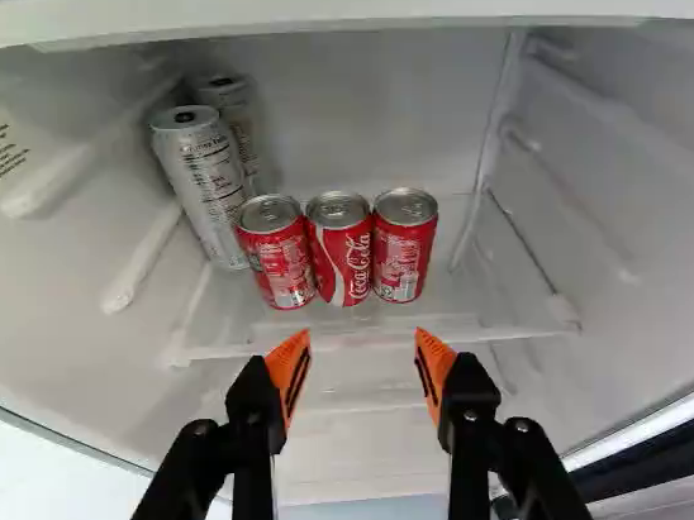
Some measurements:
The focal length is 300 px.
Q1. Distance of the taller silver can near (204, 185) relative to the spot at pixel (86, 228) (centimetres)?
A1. Close to 9.6 cm.

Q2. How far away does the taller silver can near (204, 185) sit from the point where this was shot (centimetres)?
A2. Somewhere near 28.4 cm.

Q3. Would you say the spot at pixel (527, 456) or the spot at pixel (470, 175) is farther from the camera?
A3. That's the spot at pixel (470, 175).

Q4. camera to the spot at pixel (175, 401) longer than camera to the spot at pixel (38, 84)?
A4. yes

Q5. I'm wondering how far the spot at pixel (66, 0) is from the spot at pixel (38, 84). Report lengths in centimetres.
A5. Somewhere around 9.8 cm.

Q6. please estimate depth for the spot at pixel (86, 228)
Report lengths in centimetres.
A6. The camera is 21.6 cm from the spot at pixel (86, 228).

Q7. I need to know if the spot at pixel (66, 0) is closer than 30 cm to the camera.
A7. yes

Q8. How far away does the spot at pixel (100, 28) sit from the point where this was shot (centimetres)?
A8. Estimated at 13.1 cm.

